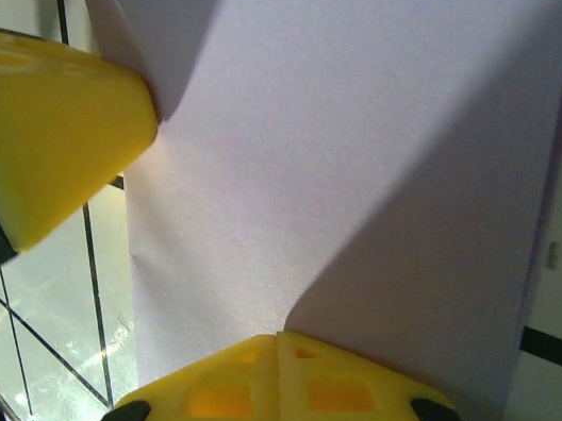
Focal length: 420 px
The sheet seen at <352, 132> sits 69 millimetres from the camera.
Of the spot at pixel <330, 383> and the spot at pixel <72, 324>, the lower depth value goes to the spot at pixel <330, 383>.
As for the spot at pixel <400, 121> and the spot at pixel <122, 89>, the farther away is the spot at pixel <122, 89>.
The spot at pixel <417, 330> is at a depth of 72 millimetres.
The camera sees the spot at pixel <184, 160> at a depth of 98 millimetres.
From the viewpoint of this photo, the spot at pixel <132, 110> is 89 millimetres away.
